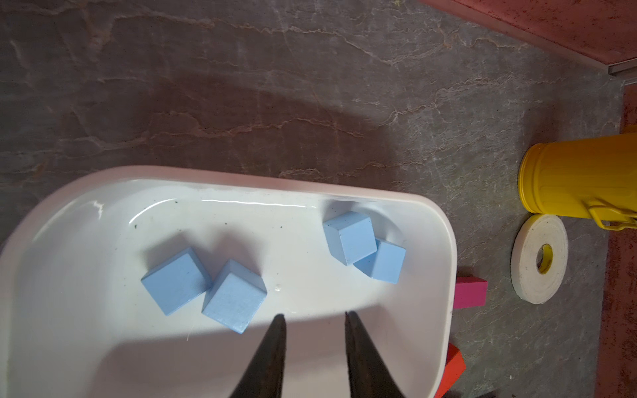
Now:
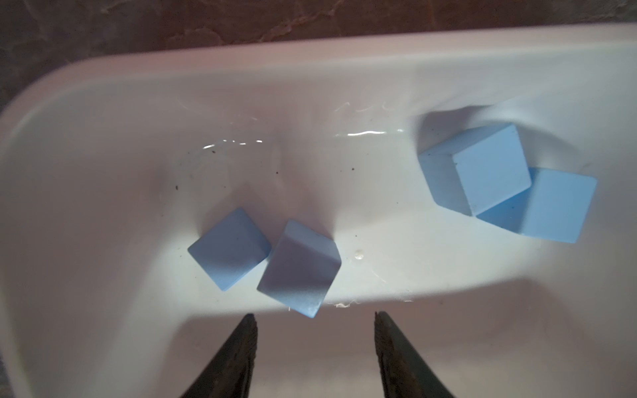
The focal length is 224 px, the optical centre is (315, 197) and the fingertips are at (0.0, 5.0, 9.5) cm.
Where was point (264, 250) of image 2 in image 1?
[207, 282]
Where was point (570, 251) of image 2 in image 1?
[397, 288]
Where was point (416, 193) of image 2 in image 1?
[319, 247]
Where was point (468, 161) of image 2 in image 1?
[346, 234]
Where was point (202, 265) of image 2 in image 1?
[151, 293]
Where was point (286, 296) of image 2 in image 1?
[224, 317]
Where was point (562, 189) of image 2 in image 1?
[390, 254]
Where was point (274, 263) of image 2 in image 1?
[218, 292]
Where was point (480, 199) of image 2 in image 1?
[351, 256]
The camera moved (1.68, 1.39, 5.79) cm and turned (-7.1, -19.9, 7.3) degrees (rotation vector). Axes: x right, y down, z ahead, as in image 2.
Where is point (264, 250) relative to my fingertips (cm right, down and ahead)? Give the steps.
Same point in image 1: (207, 282)
Lens distortion: small
Without the rotation = (207, 282) rotated by (7.1, 19.9, -7.3) degrees = (302, 252)
Disparity in x = 302 − 264 = 38 px
Pixels from centre = 302 − 315 = -13 px
Depth = (focal length × move right − pixels from centre × move ahead) ÷ disparity = (224 × 1.68 − (-13) × 5.79) ÷ 38 = (376.32 − (-75.27)) ÷ 38 = 451.59 ÷ 38 = 11.9 cm
Right of the camera = (x − centre x) × depth ÷ focal length = (264 − 315) × 11.9 ÷ 224 = -2.7 cm
Down from the camera = (y − centre y) × depth ÷ focal length = (250 − 197) × 11.9 ÷ 224 = 2.8 cm
From the fingertips = (right, down, depth) − fingertips = (-2.7, 2.8, 11.9) − (0.0, 5.0, 9.5) = (-2.7, -2.2, 2.4) cm
Would closing now pinch that exact spot? no
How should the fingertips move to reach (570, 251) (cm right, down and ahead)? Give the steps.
Same point in image 1: (397, 288)
Lens distortion: small
Without the rotation = (397, 288) rotated by (7.1, 19.9, -7.3) degrees = (509, 255)
Disparity in x = 509 − 570 = -61 px
Pixels from centre = 509 − 315 = 194 px
Depth = (focal length × move right − pixels from centre × move ahead) ÷ disparity = (224 × 1.68 − 194 × 5.79) ÷ (-61) = (376.32 − 1123.26) ÷ (-61) = -746.94 ÷ (-61) = 12.2 cm
Right of the camera = (x − centre x) × depth ÷ focal length = (570 − 315) × 12.2 ÷ 224 = 13.9 cm
Down from the camera = (y − centre y) × depth ÷ focal length = (251 − 197) × 12.2 ÷ 224 = 2.9 cm
From the fingertips = (right, down, depth) − fingertips = (13.9, 2.9, 12.2) − (0.0, 5.0, 9.5) = (13.9, -2.1, 2.7) cm
Would closing now pinch that exact spot? no
